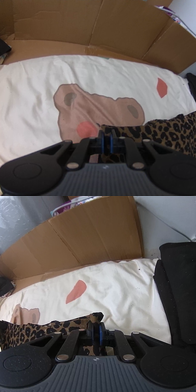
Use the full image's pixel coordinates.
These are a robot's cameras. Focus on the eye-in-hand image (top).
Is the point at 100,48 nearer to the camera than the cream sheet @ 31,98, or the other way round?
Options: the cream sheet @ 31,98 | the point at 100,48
the cream sheet @ 31,98

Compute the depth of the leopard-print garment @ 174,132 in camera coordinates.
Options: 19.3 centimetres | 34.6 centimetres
19.3 centimetres

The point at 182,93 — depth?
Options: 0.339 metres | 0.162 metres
0.339 metres

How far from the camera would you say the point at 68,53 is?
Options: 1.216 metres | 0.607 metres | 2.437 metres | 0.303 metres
0.303 metres

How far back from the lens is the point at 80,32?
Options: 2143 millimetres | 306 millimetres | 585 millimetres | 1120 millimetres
306 millimetres

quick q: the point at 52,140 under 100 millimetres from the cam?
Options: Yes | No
No

